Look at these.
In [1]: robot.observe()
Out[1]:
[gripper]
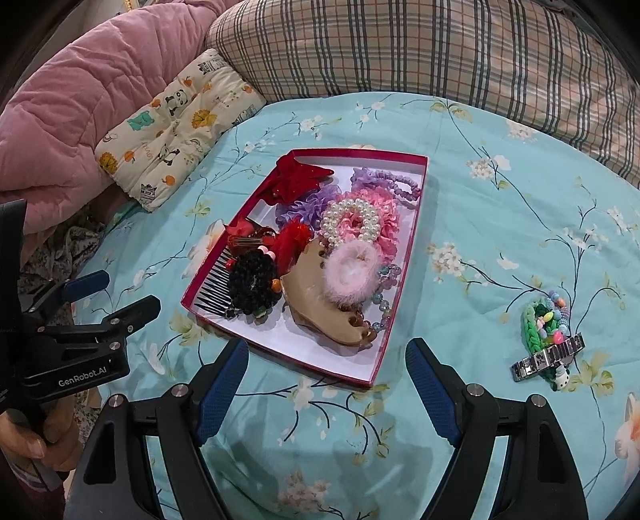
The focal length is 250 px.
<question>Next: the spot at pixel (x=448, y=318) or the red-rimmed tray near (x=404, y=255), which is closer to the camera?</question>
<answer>The spot at pixel (x=448, y=318) is nearer.</answer>
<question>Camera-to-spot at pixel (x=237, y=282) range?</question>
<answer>0.227 metres or so.</answer>
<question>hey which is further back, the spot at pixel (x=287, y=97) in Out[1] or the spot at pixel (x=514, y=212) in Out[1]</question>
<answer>The spot at pixel (x=287, y=97) in Out[1] is deeper.</answer>
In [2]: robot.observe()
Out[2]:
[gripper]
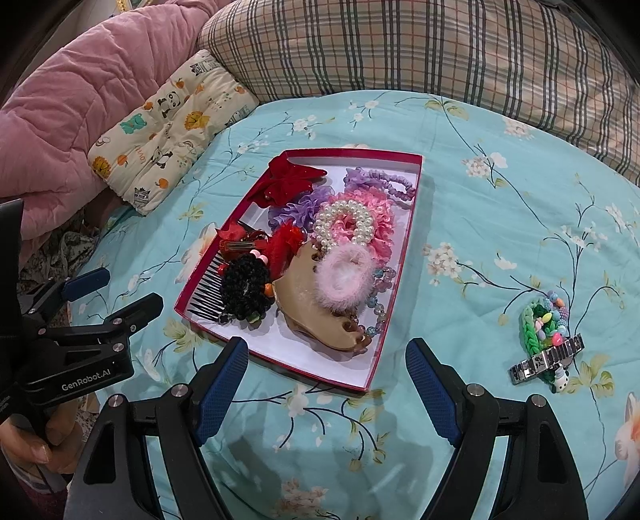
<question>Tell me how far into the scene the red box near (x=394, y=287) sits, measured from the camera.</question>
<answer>Depth: 0.199 metres.</answer>
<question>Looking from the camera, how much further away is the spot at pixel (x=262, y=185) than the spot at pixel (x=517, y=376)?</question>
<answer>I'd say 0.125 metres.</answer>
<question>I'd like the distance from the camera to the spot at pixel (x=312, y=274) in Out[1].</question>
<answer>The depth is 0.217 metres.</answer>
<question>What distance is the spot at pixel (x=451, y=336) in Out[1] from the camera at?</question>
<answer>0.191 metres.</answer>
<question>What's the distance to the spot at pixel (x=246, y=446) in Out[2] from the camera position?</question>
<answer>0.158 metres.</answer>
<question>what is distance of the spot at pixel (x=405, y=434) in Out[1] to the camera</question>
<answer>I'd estimate 0.149 metres.</answer>
